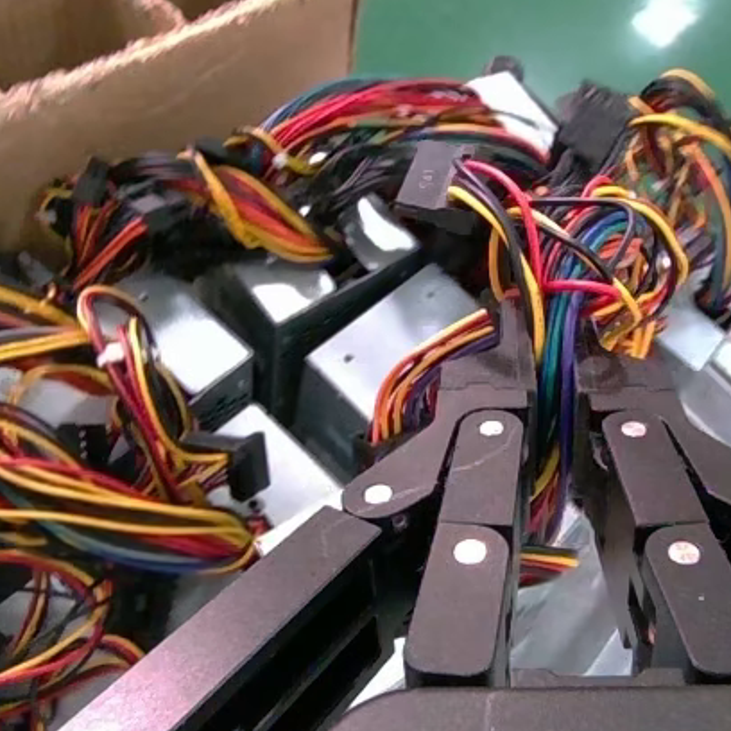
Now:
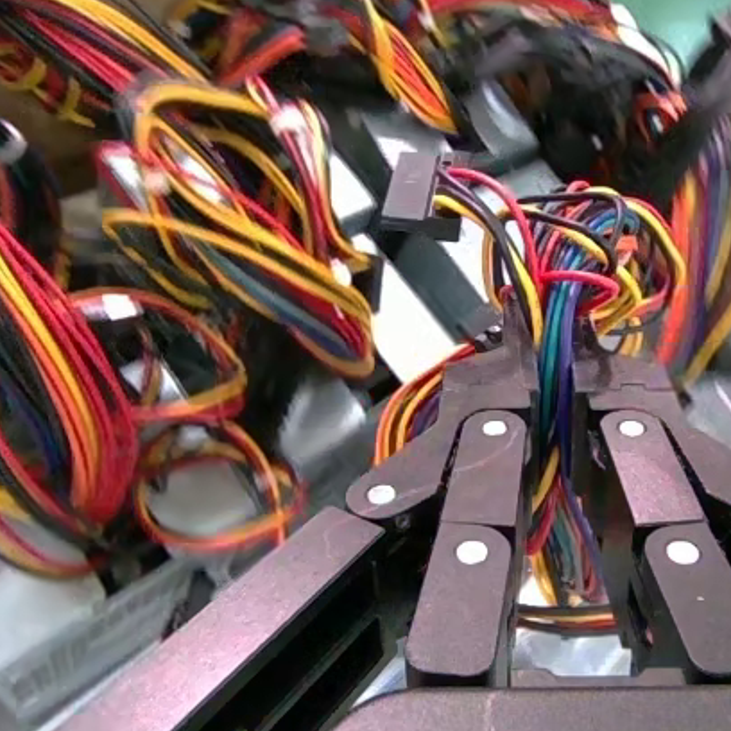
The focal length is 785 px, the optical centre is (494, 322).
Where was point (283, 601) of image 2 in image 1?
on the gripper
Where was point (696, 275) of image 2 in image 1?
hidden
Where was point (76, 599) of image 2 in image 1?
out of view
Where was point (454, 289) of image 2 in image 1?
[349, 420]
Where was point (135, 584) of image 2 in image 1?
out of view
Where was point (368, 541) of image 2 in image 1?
on the gripper
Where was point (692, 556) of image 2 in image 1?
on the gripper
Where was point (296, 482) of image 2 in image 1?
hidden
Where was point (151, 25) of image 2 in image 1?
out of view
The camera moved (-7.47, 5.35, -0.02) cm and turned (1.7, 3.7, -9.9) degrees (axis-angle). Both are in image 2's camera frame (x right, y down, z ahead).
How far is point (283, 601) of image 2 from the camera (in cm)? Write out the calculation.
In image 1: it moves with the camera, so can't triangulate
Depth ≈ 8.4 cm
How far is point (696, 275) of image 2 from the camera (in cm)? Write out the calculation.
In image 1: hidden, so can't triangulate
Depth ≈ 30.6 cm
